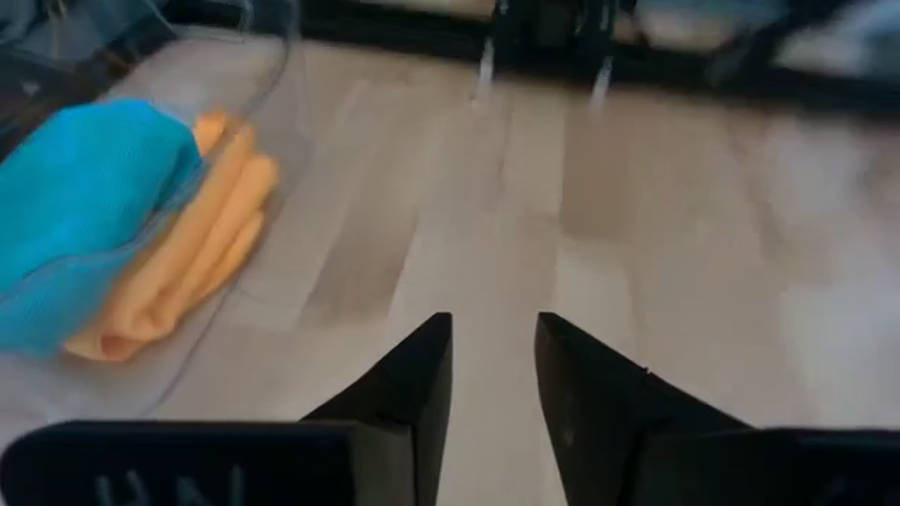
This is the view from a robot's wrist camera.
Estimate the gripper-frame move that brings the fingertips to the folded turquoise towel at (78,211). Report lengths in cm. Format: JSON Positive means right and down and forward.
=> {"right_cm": -19.2, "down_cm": -0.2, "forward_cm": 11.5}
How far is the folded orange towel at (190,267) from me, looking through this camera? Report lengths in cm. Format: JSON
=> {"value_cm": 24.5}
